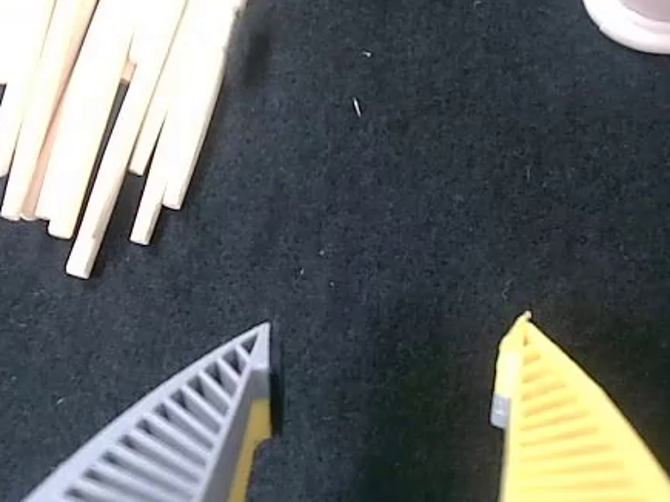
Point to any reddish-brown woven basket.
Not in frame.

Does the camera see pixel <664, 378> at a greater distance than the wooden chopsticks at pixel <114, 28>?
Nope.

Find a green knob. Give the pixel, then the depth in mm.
Not found.

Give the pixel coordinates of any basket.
Not in the image.

